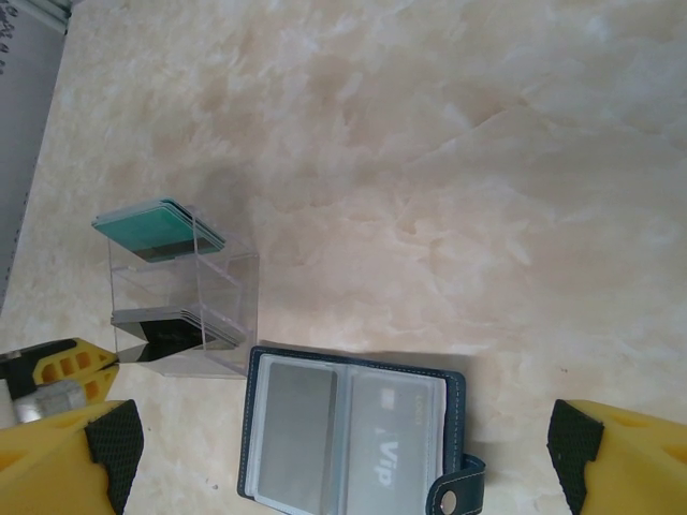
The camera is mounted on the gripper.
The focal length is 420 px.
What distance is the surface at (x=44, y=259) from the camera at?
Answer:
51.6 centimeters
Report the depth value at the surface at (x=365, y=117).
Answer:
30.1 centimeters
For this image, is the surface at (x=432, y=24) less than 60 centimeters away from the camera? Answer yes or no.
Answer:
yes
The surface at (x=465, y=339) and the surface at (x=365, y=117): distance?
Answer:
16.8 centimeters
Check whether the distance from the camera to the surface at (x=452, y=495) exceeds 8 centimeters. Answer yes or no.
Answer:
yes
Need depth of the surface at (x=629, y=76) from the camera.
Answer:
21.7 centimeters
